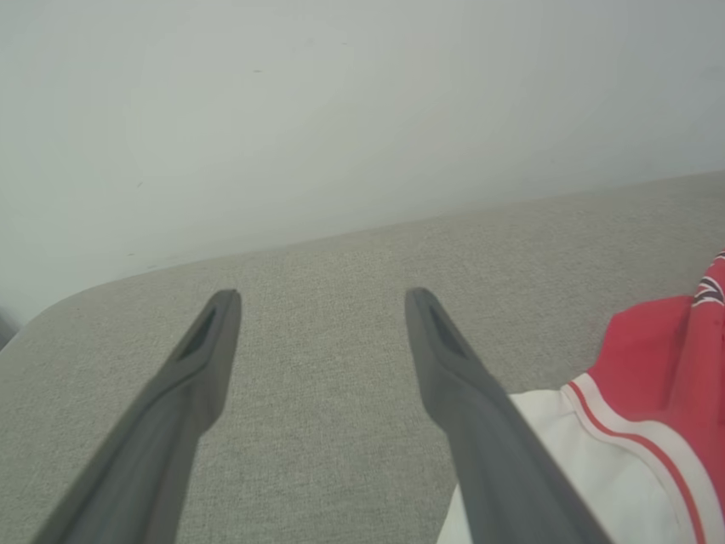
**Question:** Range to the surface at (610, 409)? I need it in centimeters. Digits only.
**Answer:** 22.0

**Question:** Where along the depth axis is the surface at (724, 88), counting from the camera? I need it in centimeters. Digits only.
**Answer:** 61.4

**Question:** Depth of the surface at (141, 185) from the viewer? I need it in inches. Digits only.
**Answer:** 22.8

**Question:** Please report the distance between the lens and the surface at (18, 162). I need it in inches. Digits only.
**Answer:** 21.1

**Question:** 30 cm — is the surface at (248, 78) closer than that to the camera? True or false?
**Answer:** False

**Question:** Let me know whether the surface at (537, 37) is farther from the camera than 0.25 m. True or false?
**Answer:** True

